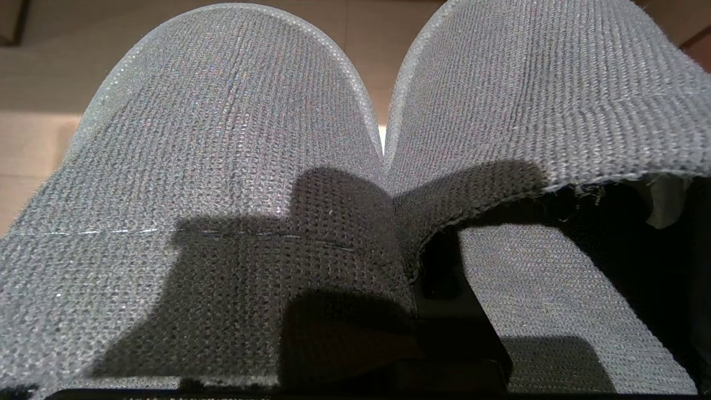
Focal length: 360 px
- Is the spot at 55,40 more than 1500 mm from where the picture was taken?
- No
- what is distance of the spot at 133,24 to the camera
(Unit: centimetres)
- The spot at 133,24 sits about 67.5 cm away.
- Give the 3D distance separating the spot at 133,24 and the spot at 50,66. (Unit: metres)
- Best guess: 0.170 m.
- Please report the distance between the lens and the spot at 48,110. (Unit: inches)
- Somewhere near 25.6 in.
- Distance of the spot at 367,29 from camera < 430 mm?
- No
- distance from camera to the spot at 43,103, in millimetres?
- It's 652 mm away.
